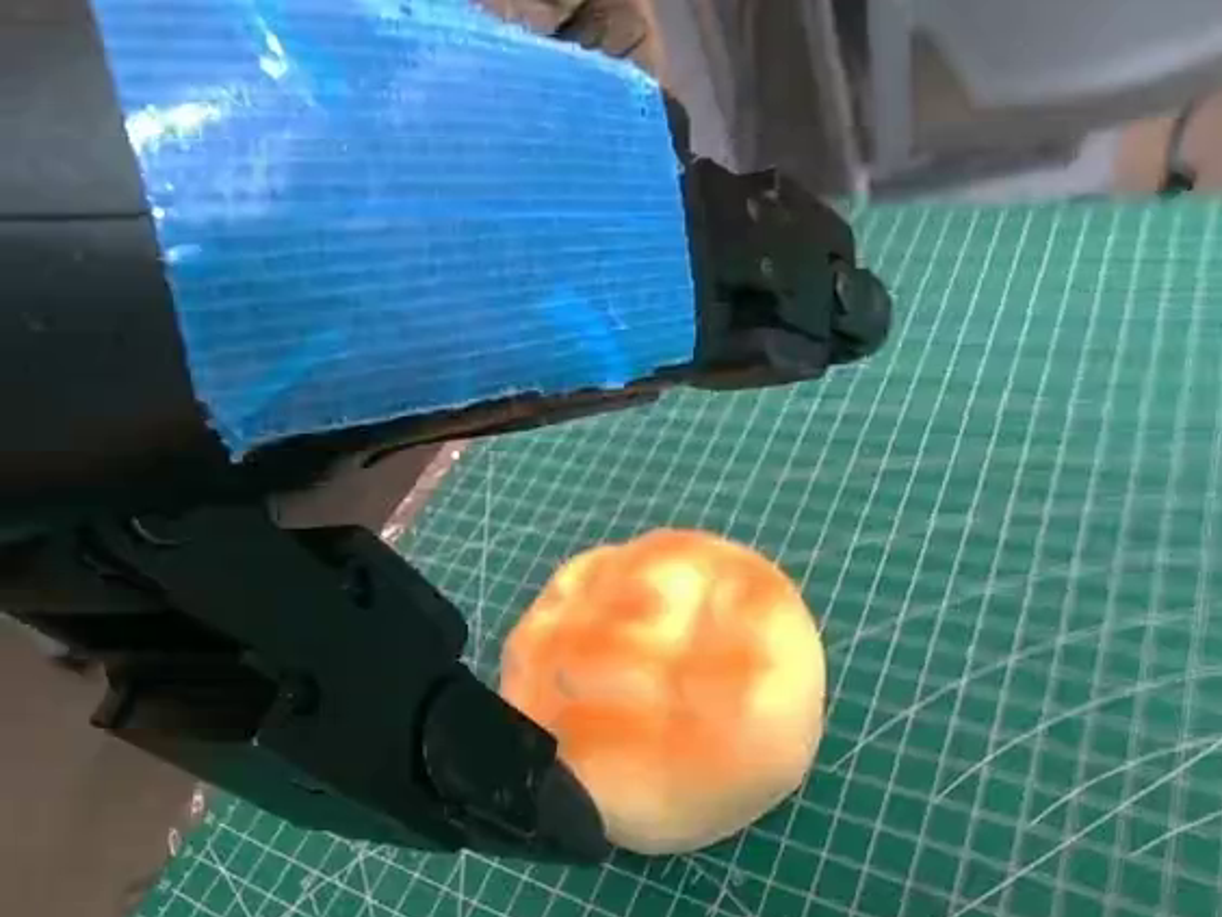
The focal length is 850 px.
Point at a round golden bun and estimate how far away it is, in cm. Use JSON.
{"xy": [672, 681], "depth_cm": 17.5}
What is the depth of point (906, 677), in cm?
21.2
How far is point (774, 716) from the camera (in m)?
0.18
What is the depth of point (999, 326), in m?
0.28
